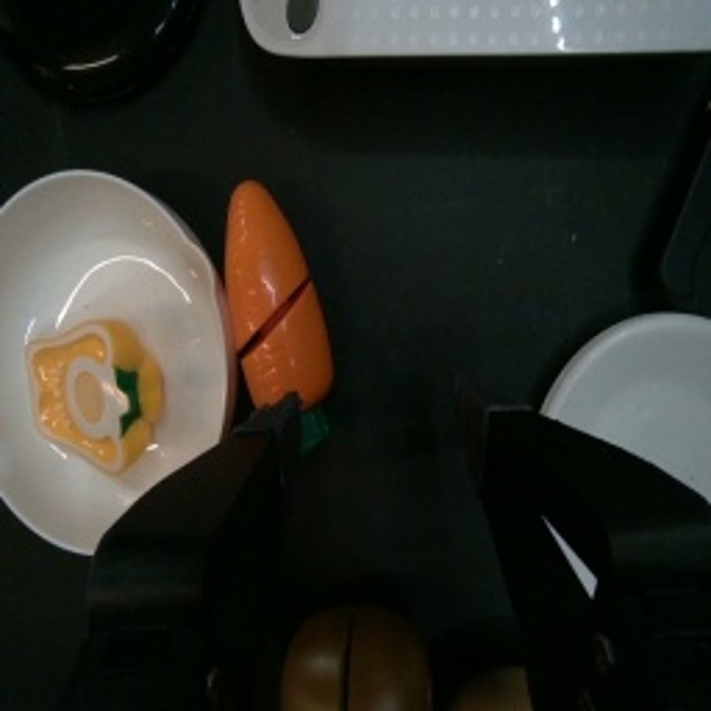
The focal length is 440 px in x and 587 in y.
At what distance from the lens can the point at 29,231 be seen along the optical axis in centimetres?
17.8

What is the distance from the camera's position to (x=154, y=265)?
7.39 inches

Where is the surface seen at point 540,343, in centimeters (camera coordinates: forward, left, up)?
(18.5, -7.8, 0.3)

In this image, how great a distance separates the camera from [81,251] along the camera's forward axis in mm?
187

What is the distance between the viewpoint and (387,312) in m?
0.19

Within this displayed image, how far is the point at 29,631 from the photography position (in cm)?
21.5

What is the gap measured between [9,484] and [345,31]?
19.3 centimetres

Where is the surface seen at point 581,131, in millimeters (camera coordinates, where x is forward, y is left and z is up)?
(178, -92, 68)

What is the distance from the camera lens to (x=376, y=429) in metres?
0.19

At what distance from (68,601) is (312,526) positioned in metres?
0.13

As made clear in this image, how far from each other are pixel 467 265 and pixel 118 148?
158 millimetres

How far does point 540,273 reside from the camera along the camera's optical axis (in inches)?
7.20

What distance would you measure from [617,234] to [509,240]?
4.4 centimetres

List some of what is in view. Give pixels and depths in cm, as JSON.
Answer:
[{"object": "white plate", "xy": [654, 417], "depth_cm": 18.3}, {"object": "carrot", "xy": [279, 293], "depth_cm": 16.5}, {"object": "white bowl", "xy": [56, 237], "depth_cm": 18.2}]

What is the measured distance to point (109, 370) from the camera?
0.18 metres
